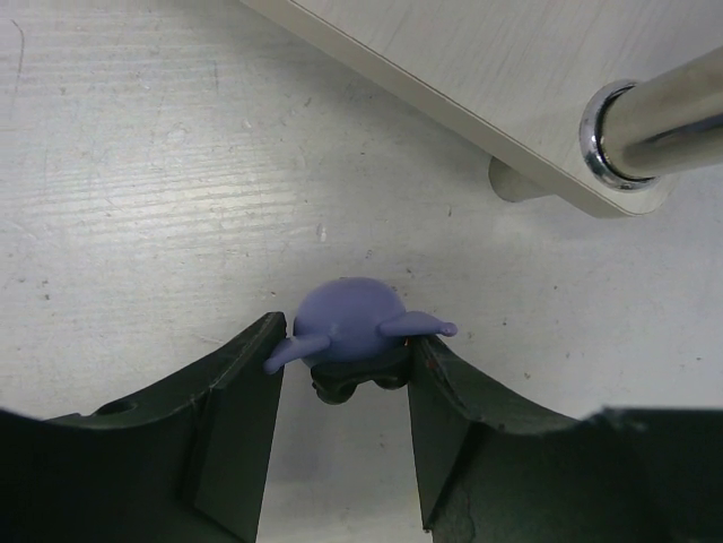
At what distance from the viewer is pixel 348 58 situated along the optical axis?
119 mm

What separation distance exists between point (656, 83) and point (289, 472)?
0.179 meters

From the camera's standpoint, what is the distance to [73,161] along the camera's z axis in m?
0.163

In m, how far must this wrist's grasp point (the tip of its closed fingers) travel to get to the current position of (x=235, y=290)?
0.052

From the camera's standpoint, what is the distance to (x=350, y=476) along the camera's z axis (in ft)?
0.609

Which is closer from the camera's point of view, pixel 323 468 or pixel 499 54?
pixel 499 54

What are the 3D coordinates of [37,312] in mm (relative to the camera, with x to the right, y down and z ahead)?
(-120, 14, 164)

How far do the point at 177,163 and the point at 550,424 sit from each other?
0.513 feet

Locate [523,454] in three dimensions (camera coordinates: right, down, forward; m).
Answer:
(0.017, 0.018, 0.045)

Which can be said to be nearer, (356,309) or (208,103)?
(356,309)

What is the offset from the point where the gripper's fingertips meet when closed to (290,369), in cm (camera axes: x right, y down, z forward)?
(-2.3, 2.0, 3.0)

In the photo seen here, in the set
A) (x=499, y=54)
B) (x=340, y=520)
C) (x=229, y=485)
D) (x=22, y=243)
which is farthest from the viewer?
(x=340, y=520)

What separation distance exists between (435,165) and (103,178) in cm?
12.9

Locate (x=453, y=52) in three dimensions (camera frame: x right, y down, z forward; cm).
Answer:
(2.5, -5.9, 11.6)

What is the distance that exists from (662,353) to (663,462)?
0.212 meters

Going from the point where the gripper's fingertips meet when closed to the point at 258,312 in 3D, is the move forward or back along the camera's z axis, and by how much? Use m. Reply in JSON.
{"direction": "forward", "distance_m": 0.027}

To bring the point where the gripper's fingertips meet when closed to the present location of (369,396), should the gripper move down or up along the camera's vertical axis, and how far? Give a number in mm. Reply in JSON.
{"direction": "down", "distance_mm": 33}

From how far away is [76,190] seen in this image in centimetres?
16.4

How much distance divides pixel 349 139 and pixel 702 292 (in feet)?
0.585

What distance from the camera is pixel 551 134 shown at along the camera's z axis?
122mm

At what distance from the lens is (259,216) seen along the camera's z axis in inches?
6.86

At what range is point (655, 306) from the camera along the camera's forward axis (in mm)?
203

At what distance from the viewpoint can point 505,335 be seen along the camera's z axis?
192 mm

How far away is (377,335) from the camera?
131 millimetres

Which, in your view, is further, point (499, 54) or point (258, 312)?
point (258, 312)

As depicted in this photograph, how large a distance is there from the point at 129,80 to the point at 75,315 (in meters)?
0.090

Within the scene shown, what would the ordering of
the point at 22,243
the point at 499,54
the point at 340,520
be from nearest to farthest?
the point at 499,54 < the point at 22,243 < the point at 340,520
